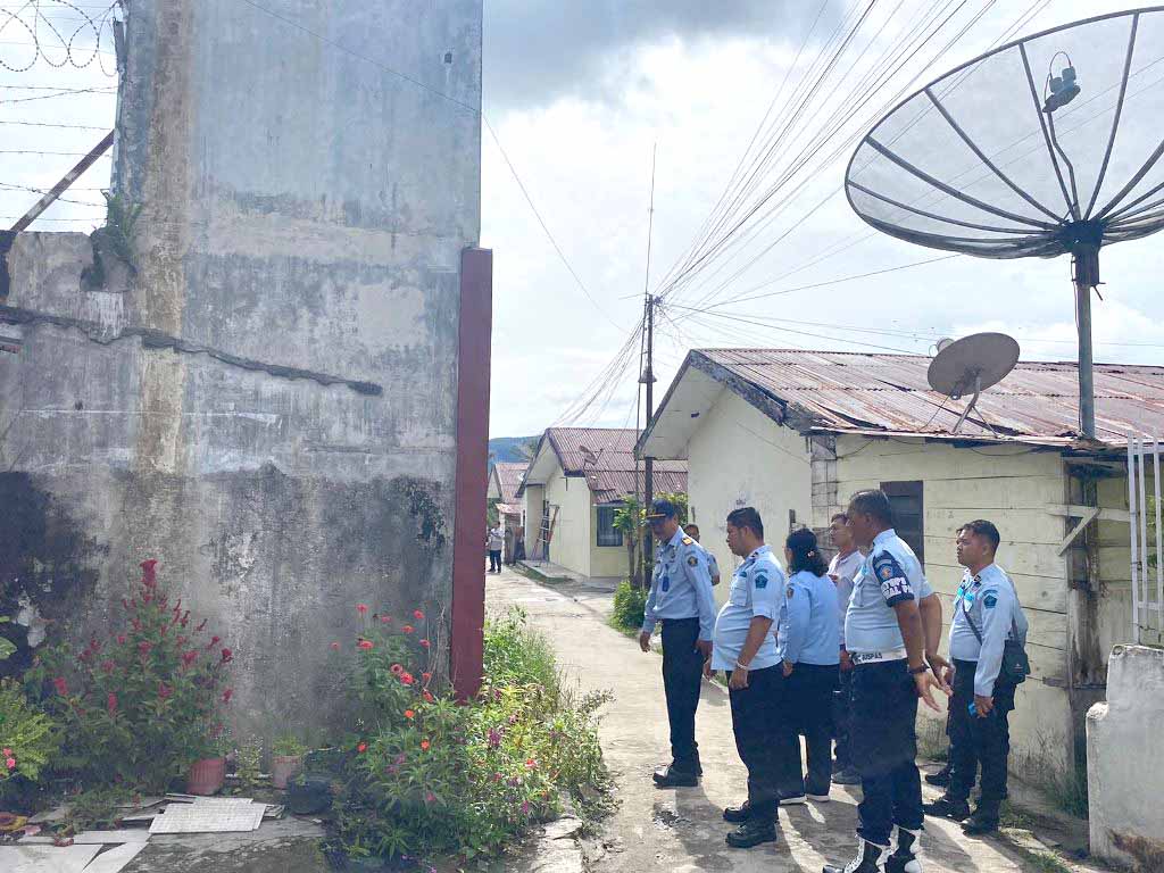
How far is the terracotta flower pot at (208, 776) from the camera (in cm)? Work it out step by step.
Edges: (187, 777), (224, 777)
Real size: about 20.2 cm
Size in the image = 224 - 187 = 37 px
Focal length: about 890 px
Distance = focal length * real size / size in the image = 890 * 20.2 / 37 = 485.9 cm
